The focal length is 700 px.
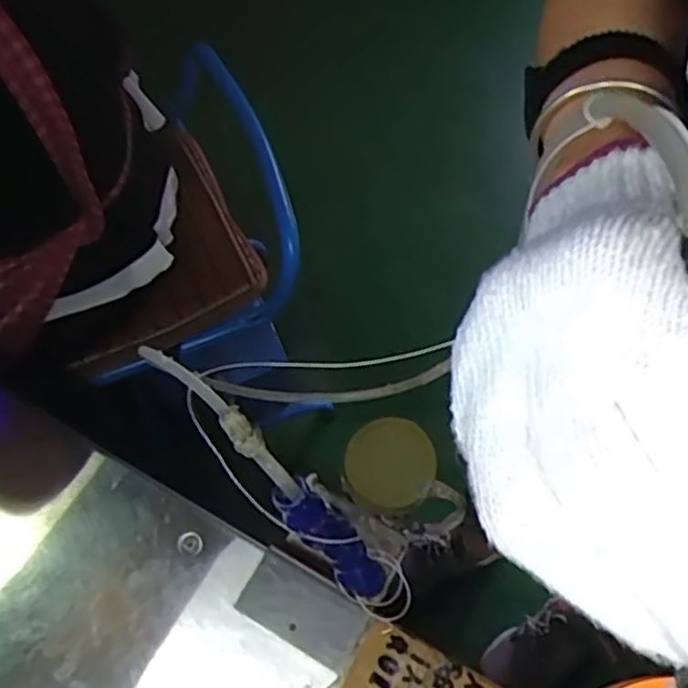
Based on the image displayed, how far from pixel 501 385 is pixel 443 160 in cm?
154.0

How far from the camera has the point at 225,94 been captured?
1.026 m

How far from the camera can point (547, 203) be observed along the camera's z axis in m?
0.245

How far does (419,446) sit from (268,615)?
17.8 centimetres

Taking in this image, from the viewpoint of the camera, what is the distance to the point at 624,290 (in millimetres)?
147

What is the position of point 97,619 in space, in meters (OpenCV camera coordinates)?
(-0.171, 0.190, 0.484)

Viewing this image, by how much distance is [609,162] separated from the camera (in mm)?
229

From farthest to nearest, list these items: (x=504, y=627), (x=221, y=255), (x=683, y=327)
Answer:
(x=504, y=627) > (x=221, y=255) > (x=683, y=327)

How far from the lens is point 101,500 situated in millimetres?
511

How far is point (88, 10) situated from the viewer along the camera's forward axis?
68.8 cm

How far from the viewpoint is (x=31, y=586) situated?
0.492 meters

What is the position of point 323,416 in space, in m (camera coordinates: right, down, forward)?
(-0.039, 0.138, 1.337)

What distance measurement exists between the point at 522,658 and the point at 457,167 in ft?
3.548

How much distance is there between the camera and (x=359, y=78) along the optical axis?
4.398 feet

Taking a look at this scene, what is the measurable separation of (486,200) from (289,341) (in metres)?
0.694

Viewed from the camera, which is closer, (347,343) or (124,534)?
(124,534)

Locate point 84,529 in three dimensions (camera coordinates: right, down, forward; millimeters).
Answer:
(-187, 133, 504)

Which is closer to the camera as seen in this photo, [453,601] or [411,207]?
[453,601]

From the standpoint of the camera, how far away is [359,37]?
1.215 m

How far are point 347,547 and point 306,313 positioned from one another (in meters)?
1.084

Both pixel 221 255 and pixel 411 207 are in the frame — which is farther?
pixel 411 207

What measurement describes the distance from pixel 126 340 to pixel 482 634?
73.6cm

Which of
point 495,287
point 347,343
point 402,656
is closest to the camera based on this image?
point 495,287
